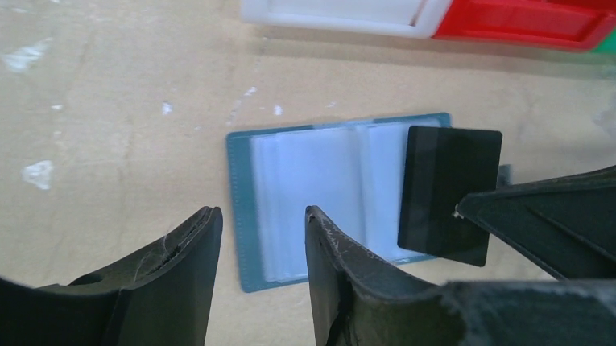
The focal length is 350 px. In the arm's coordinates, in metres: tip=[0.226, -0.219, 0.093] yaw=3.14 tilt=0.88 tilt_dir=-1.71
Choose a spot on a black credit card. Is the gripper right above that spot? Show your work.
Black credit card: at (453, 154)
Going straight down, the gripper lands at: (247, 198)
Offset right in the picture ≈ 0.125 m
Offset up in the picture ≈ 0.028 m
Picture right, in the arm's axes = (cos(yaw), sin(yaw)) = (cos(3.14), sin(3.14)) = (-1.000, 0.002)
Picture up, in the arm's axes = (-sin(yaw), cos(yaw)) = (-0.002, -1.000)
Move = offset right × picture right + offset up × picture up = 0.125 × (-1.000, 0.002) + 0.028 × (-0.002, -1.000) = (-0.125, -0.028) m
New position = tip + move = (0.226, -0.219) + (-0.125, -0.028) = (0.101, -0.247) m
Length of the move = √((-0.125)² + (-0.028)²) = 0.128 m
Lined up (within 0.02 m)? 0.128 ≥ 0.02, so no
